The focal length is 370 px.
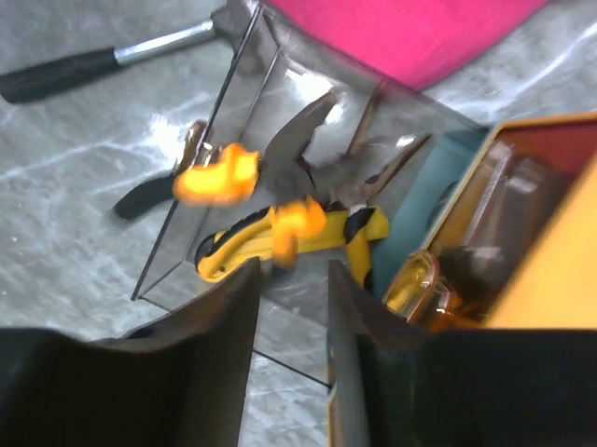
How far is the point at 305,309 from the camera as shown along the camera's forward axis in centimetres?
26.5

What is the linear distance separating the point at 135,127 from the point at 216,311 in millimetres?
195

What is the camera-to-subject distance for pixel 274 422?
28.7 cm

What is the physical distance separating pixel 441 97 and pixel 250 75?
0.399 feet

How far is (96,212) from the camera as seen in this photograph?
0.255m

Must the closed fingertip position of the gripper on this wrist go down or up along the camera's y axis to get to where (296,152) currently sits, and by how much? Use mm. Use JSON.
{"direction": "up", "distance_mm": 48}

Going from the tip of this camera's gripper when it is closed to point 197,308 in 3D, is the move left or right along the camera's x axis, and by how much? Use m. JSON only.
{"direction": "left", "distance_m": 0.022}

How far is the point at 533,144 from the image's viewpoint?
133mm

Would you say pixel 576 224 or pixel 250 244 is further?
pixel 250 244

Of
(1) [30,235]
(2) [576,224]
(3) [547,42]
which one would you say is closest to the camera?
(2) [576,224]

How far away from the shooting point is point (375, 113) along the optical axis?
0.234 meters

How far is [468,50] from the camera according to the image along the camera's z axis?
0.673ft

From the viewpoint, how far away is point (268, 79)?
0.232 m

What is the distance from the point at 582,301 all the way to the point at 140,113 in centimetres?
25.0

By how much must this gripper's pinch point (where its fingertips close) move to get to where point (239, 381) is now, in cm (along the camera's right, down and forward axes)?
(-1.5, 3.0, -3.8)

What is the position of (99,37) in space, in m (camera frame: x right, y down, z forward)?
(-0.131, -0.117, 0.230)

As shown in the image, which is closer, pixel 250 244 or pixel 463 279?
pixel 463 279

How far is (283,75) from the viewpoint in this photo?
23.1cm

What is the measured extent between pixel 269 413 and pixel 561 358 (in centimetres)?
29.3

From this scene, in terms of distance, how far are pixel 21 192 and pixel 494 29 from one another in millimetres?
321

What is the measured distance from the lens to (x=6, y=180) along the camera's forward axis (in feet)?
0.828

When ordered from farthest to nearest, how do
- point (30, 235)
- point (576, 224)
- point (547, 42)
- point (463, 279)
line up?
1. point (30, 235)
2. point (547, 42)
3. point (463, 279)
4. point (576, 224)

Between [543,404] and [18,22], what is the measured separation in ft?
1.041

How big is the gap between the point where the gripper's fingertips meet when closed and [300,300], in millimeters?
121

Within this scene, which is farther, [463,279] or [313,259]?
[313,259]

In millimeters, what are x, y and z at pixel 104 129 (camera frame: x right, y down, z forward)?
(-135, -61, 243)

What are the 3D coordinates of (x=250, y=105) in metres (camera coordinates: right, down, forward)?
(-0.036, -0.075, 0.236)
